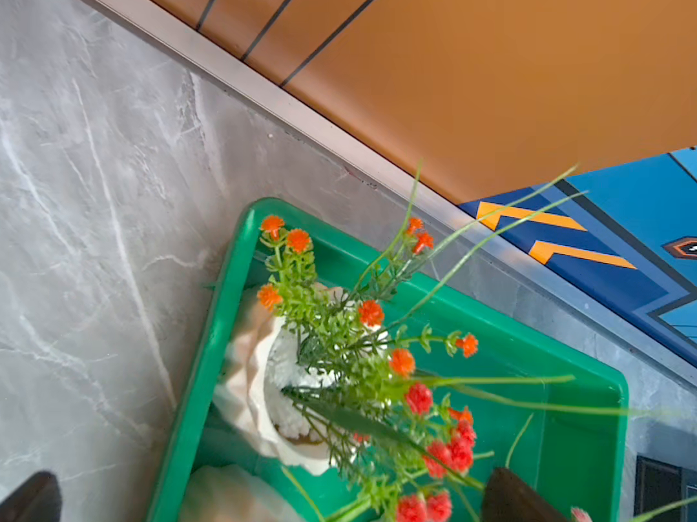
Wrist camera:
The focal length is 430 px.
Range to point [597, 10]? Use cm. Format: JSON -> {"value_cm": 22.8}
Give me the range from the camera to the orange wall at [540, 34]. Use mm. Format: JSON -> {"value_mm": 247}
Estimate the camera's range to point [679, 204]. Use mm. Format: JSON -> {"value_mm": 357}
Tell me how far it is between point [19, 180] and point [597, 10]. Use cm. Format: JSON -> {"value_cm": 30.4}
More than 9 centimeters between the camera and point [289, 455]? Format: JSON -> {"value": true}
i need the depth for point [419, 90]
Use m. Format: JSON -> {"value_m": 0.306}
